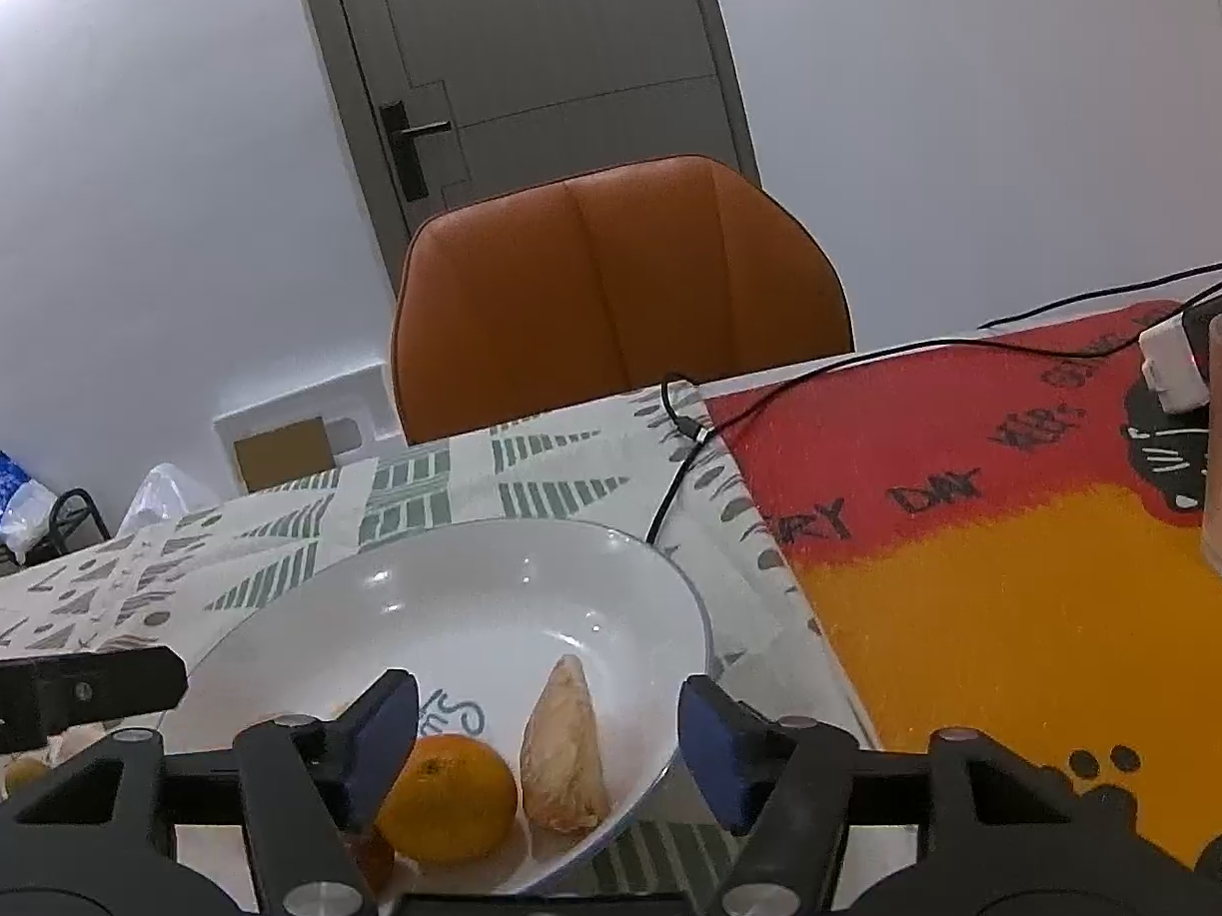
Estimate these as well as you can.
Query: Width across the pale peeled fruit near column 564, row 784, please. In inches, please.
Result: roughly 0.9 inches
Query: How far does the pale peeled fruit near column 564, row 784 lie from the point of view of this shot? In inches, please.
Result: roughly 7.7 inches
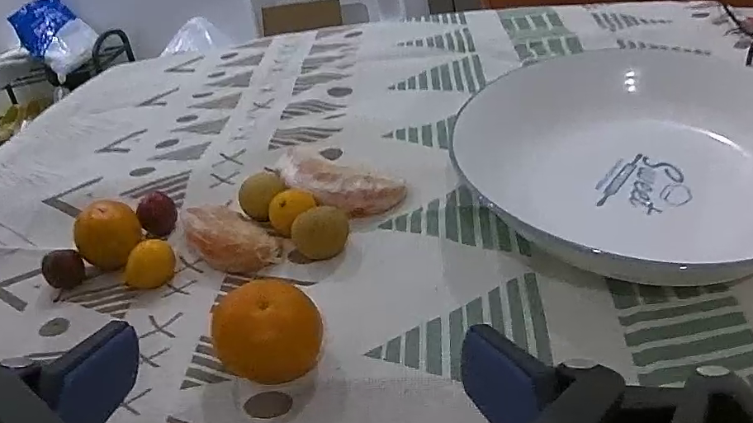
Query: Width across the larger orange near column 263, row 325, please. In inches, please.
Result: roughly 1.7 inches
Query: How far does the white plate lie from the point of view of this shot? In inches, please.
Result: roughly 11.1 inches
